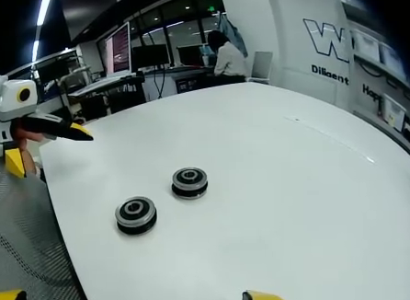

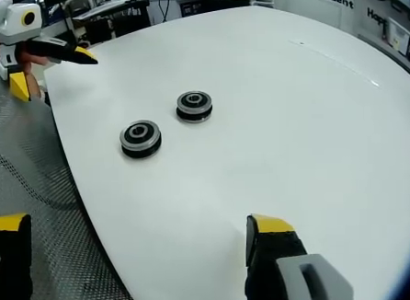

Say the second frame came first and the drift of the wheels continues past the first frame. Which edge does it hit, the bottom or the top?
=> The bottom.
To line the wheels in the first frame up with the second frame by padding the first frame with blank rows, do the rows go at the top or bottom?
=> Bottom.
